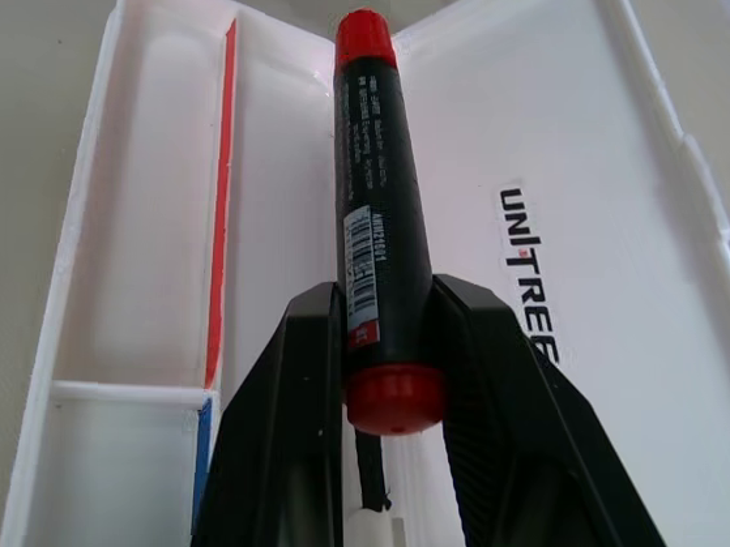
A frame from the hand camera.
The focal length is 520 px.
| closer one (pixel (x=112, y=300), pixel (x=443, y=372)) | Pixel (x=443, y=372). |
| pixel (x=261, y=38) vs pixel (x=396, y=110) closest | Pixel (x=396, y=110). |
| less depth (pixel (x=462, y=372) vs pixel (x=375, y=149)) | Pixel (x=462, y=372). |
